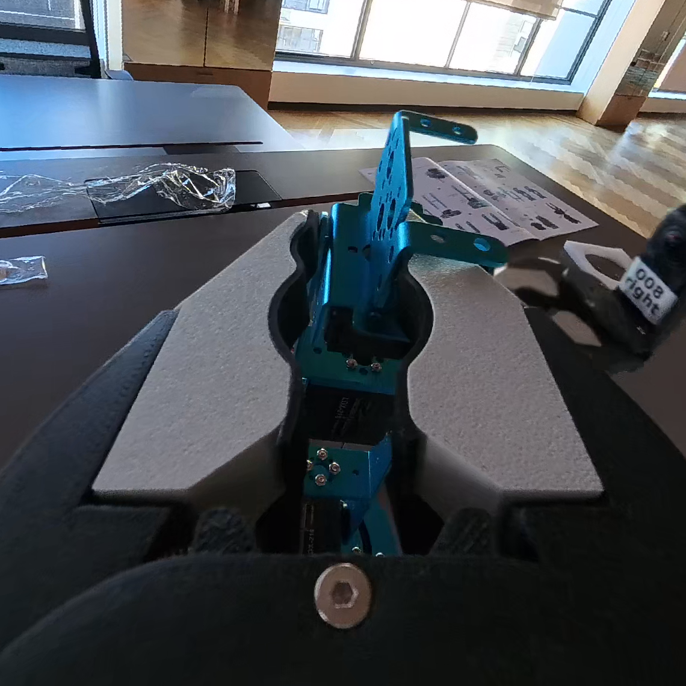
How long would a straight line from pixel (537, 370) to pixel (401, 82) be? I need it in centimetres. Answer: ~478.2 cm
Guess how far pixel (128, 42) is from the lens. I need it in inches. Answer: 99.9 in.
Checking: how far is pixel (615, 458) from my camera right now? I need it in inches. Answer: It's about 2.8 in away.
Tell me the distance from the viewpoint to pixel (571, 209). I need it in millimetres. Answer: Estimated at 963 mm.
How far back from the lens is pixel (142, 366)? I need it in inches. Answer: That's 3.4 in.
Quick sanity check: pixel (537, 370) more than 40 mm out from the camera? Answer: Yep
